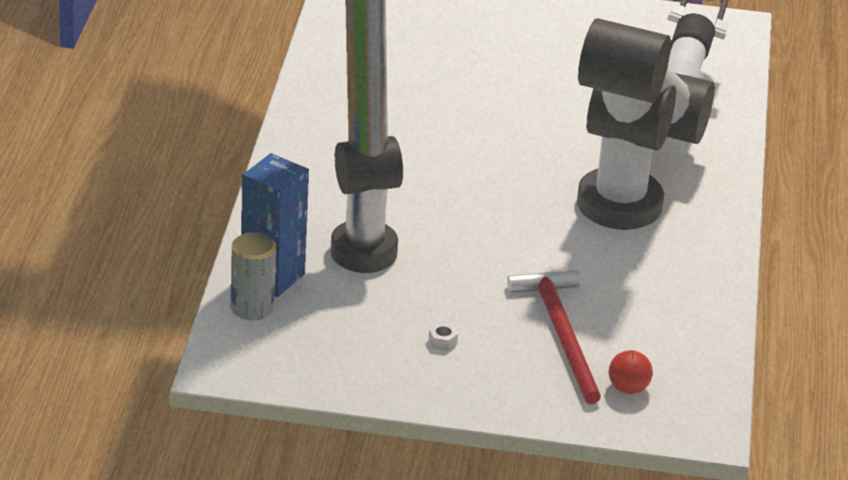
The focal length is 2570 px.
### Find the depth of the spot at pixel <454, 0>.
a: 10.00 m b: 4.67 m
b

### How far back from the lens is the hammer at pixel <560, 321>?
a: 3.87 m b: 13.40 m c: 7.20 m d: 2.08 m
a

### So how far away from us is the nut at pixel <443, 336> in this picture?
a: 3.83 m b: 7.39 m c: 14.26 m
a

### Find the depth of the box at pixel <278, 213>.
a: 3.83 m b: 5.56 m c: 8.07 m
a

### Compare the depth of the can at pixel <253, 276> and the spot at pixel <133, 454>. Which is farther?
a: the can at pixel <253, 276> b: the spot at pixel <133, 454>
b

### What is the depth value of the spot at pixel <361, 321>?
a: 1.34 m b: 2.28 m c: 3.88 m
c

### How far off is the spot at pixel <523, 287> from whoever took this picture?
a: 0.64 m b: 3.95 m c: 1.17 m d: 2.15 m
b

